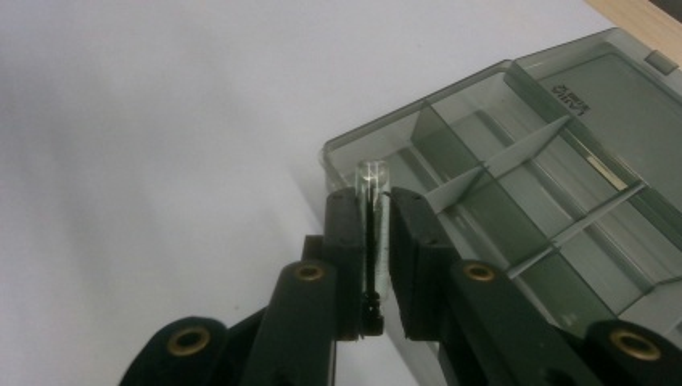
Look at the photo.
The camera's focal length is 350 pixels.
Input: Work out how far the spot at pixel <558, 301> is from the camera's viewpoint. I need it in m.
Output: 0.168 m
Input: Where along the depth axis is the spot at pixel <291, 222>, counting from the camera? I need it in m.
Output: 0.196 m
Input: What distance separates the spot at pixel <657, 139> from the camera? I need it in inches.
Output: 9.2 in
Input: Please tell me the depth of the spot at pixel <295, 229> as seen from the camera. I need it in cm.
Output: 19.4 cm
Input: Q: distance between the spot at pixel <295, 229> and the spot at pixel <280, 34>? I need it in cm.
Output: 15.8 cm
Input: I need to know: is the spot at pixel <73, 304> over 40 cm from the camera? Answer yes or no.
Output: no
